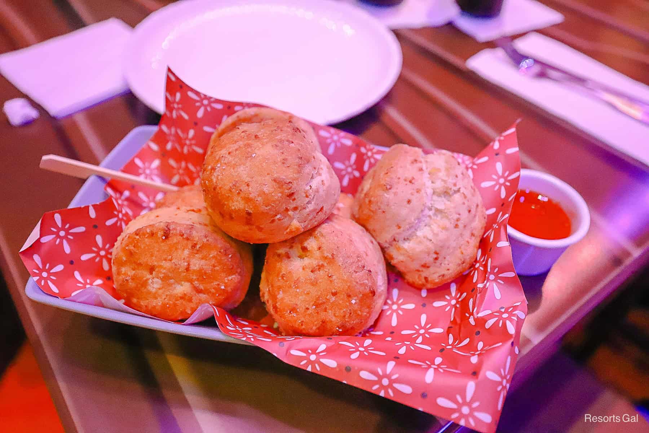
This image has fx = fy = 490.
The golden brown biscuit at <422, 214> is approximately 6.8 centimetres in width.
In this image, the depth of the small white ramekin at <547, 248> is roughly 24.1 centimetres.
End to end, the stack of biscuits at <299, 230> spans about 17.0 centimetres.
